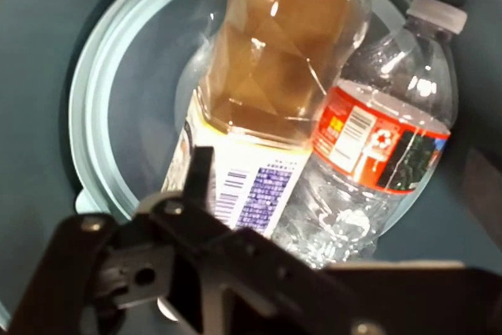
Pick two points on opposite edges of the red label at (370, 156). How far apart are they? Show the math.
Actual span ≈ 3.7 cm
Endpoints: (359, 183), (388, 115)
Span in the image = sqrt((388 - 359)^2 + (183 - 115)^2) = 74 px
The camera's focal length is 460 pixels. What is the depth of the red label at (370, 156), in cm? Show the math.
Depth = focal length * actual span / span in the image = 460 * 3.7 / 74 = 23.0 cm
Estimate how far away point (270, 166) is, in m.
0.226
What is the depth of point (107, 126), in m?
0.267
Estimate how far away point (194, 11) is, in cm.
24.9
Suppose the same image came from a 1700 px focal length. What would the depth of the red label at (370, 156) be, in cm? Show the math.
Depth = focal length * actual span / span in the image = 1700 * 3.7 / 74 = 85.0 cm
